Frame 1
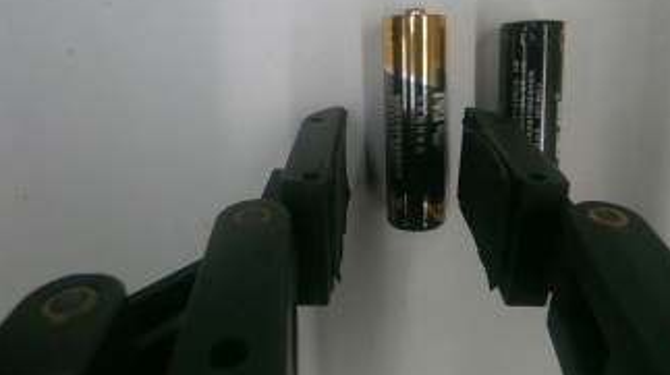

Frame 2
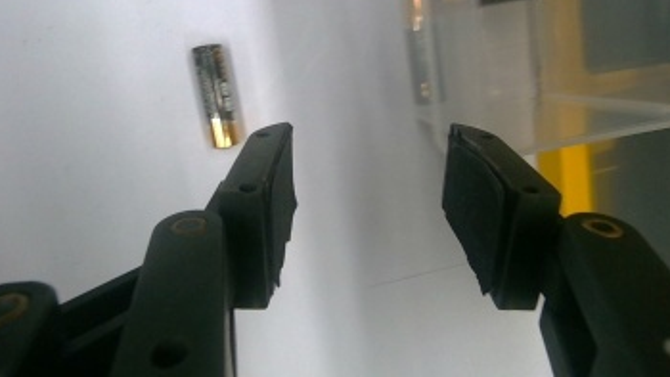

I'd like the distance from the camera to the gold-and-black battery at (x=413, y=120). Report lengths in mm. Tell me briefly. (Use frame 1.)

The gold-and-black battery at (x=413, y=120) lies at roughly 89 millimeters from the camera.

